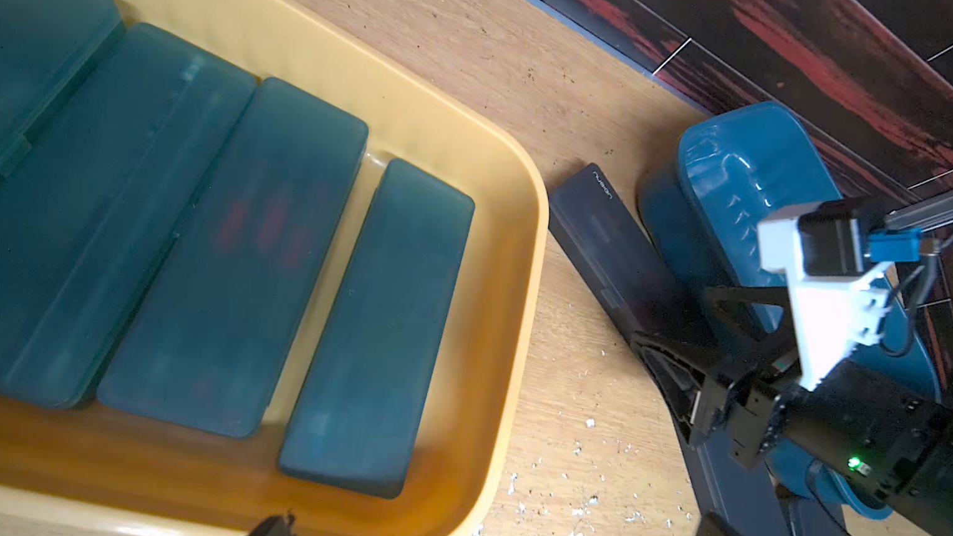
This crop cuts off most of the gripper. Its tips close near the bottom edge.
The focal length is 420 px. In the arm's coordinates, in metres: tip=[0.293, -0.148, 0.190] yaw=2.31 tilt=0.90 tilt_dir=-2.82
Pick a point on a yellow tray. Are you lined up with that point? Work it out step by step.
Yellow tray: at (522, 282)
Spot straight below the gripper: (351, 488)
Gap right in the picture ~ 0.086 m
Gap up in the picture ~ 0.109 m
Picture right, in the arm's axes = (cos(yaw), sin(yaw)) = (cos(2.31), sin(2.31)) = (-0.674, 0.739)
Picture up, in the arm's axes = (-sin(yaw), cos(yaw)) = (-0.739, -0.674)
Move = gap right * picture right + gap up * picture up = 0.086 * (-0.674, 0.739) + 0.109 * (-0.739, -0.674) = (-0.139, -0.010) m
Target = tip + move = (0.293, -0.148) + (-0.139, -0.010) = (0.154, -0.158) m
Length of the move = sqrt((-0.139)**2 + (-0.010)**2) = 0.139 m
Lined up (within 0.02 m)? 0.139 >= 0.02, so no
